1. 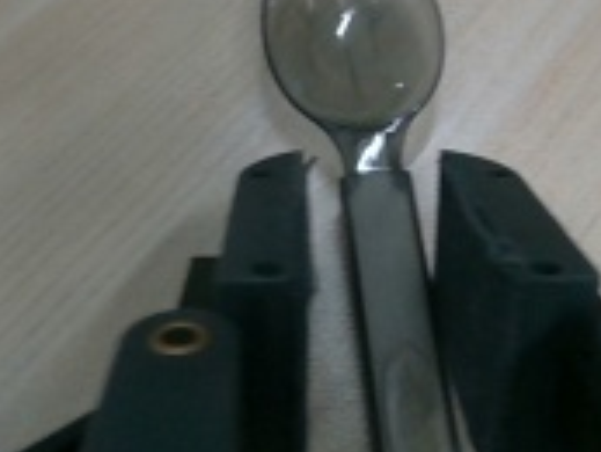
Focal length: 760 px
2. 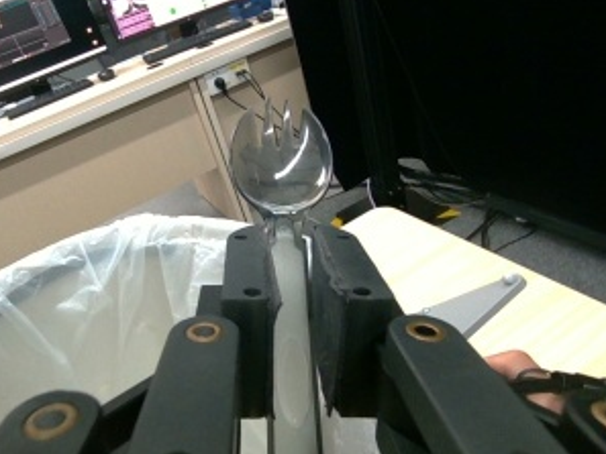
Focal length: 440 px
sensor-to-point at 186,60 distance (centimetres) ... 116.5
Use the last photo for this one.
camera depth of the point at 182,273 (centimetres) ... 18.2
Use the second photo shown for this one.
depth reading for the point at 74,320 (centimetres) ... 19.4
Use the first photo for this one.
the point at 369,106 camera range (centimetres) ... 14.2
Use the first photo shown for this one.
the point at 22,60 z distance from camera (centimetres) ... 16.4
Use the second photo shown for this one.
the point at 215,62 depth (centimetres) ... 118.6
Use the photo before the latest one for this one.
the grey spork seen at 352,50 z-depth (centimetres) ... 15.3
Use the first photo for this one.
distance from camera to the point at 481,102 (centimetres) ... 16.2
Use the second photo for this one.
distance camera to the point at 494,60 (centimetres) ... 105.7
